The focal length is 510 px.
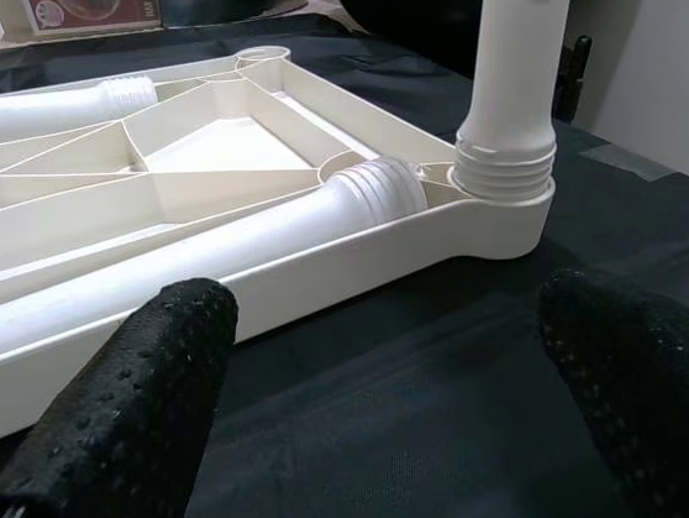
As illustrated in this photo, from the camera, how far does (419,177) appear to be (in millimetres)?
257

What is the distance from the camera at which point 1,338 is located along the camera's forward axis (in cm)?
17.5

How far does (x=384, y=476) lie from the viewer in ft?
0.547

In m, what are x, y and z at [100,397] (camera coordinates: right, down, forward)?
(-0.030, 0.017, 0.063)

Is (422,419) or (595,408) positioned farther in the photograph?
(422,419)

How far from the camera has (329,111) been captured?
0.401 metres

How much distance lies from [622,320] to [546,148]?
172 millimetres

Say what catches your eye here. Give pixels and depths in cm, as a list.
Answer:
- upright white leg (514,52): 21.7 cm

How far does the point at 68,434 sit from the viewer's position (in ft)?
0.190

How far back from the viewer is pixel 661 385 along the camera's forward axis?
66 mm

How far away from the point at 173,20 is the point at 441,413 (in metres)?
0.748

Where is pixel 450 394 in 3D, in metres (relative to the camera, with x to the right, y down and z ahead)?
(0.040, 0.051, 0.192)

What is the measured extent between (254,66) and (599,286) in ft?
1.364

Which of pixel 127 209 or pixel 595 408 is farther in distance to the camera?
pixel 127 209

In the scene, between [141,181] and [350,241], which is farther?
[141,181]

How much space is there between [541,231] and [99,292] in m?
0.202

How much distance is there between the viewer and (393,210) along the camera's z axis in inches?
8.97

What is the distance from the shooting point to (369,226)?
22.1cm
